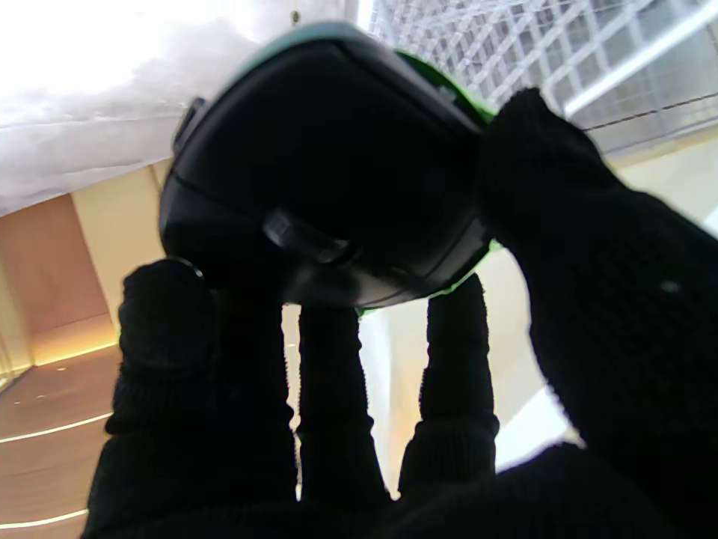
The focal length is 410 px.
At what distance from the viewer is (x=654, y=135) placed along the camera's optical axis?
49.3 centimetres

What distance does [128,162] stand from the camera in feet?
1.682

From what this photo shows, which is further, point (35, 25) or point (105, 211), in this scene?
point (105, 211)

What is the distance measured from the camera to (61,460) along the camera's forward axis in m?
0.567

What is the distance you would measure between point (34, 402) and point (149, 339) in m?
0.664

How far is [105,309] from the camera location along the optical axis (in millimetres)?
569

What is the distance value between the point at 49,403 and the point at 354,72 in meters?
0.695

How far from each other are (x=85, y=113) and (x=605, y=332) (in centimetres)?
43.8

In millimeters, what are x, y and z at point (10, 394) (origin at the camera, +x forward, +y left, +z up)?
(572, 497, -179)

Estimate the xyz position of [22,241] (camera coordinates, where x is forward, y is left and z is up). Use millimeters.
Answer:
(579, 483, 40)

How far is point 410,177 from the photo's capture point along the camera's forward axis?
3.53 inches

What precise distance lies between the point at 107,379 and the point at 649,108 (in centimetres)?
78.7

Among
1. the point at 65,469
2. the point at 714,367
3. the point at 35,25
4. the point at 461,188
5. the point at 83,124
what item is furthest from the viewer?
the point at 65,469

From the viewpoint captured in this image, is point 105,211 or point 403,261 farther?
point 105,211

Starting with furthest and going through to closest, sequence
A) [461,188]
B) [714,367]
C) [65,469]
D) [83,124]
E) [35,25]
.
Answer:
[65,469] > [83,124] > [35,25] > [461,188] > [714,367]

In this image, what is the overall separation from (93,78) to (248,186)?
31.6 centimetres

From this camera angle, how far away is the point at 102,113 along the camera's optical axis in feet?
1.217

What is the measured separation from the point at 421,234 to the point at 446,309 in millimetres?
42

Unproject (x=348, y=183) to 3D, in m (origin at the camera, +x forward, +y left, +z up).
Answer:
(0.089, 0.002, 0.019)

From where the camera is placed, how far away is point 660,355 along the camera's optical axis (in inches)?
1.96

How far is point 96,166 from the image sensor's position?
0.492 meters

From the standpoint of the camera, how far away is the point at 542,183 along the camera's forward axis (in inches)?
2.67

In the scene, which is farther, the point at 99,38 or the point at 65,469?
the point at 65,469
